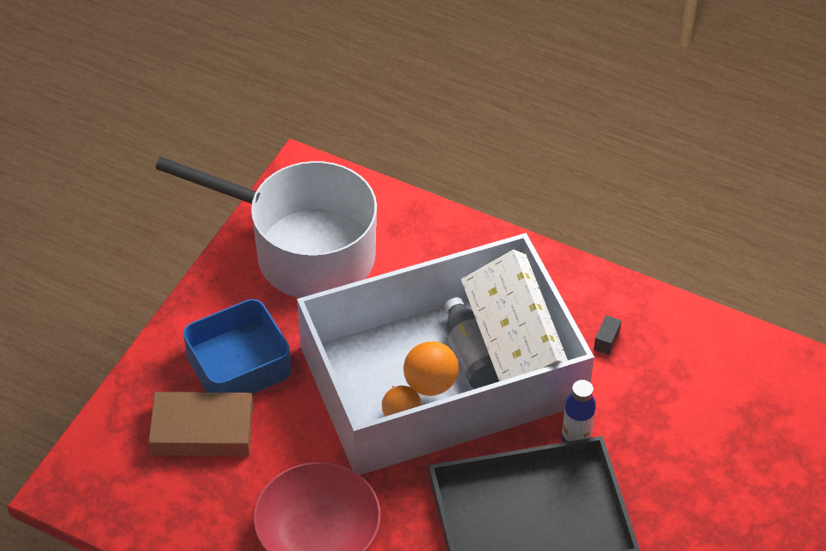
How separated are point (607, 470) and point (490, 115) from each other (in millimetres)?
1543

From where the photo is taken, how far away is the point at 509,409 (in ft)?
8.97

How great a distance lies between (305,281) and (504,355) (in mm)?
363

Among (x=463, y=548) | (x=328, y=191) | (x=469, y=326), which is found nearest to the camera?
(x=463, y=548)

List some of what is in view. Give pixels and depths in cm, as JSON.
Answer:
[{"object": "bottle", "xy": [469, 344], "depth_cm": 279.4}, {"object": "box", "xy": [201, 424], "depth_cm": 273.4}]

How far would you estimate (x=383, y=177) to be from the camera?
10.170 ft

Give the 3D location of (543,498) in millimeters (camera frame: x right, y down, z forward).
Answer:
(193, 330, 2691)

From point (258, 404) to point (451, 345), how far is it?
0.31 meters

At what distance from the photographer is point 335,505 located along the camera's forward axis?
2680 mm

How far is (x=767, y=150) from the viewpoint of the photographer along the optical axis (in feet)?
13.24

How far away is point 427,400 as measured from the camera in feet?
9.19

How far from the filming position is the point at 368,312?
9.370 ft

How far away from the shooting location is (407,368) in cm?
273.0

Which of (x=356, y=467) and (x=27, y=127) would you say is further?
(x=27, y=127)

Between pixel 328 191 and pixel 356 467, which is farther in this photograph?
pixel 328 191

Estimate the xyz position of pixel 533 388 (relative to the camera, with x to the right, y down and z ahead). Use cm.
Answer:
(18.1, 16.9, 271.6)

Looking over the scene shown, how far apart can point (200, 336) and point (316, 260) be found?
21.7 cm

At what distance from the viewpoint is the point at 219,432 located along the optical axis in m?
2.72
